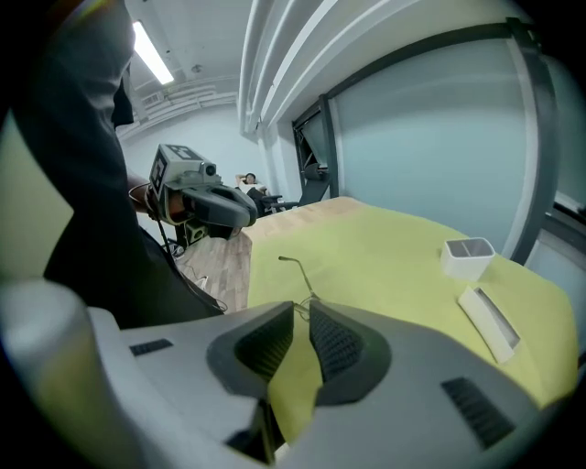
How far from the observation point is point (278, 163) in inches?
88.00

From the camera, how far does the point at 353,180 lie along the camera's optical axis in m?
1.308

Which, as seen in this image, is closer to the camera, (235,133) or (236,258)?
(236,258)

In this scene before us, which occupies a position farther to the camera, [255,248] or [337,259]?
[255,248]

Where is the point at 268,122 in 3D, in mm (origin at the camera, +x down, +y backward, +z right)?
(-1973, -2044, -526)

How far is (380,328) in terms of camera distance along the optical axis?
55 millimetres

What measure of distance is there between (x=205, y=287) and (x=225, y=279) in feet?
0.846

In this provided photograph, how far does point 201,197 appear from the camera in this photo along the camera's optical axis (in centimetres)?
14.6

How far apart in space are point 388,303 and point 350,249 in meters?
0.211

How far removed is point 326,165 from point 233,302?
2151 millimetres

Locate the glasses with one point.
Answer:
[311,292]

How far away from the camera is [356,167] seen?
120.2 cm

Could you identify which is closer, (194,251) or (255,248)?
(255,248)

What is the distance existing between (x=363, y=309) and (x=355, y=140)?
136.6 cm

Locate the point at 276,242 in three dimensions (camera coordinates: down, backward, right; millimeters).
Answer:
(37, -542, -88)

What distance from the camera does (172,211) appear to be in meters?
0.159

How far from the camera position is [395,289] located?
0.259 meters

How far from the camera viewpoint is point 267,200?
1549 mm
